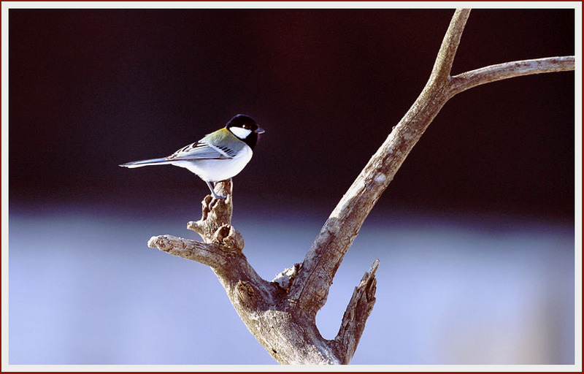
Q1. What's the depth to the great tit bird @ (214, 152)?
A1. 73.3 centimeters

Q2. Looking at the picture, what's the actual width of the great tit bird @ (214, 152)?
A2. 6.0 centimeters

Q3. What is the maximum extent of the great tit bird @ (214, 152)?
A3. 13.5 centimeters

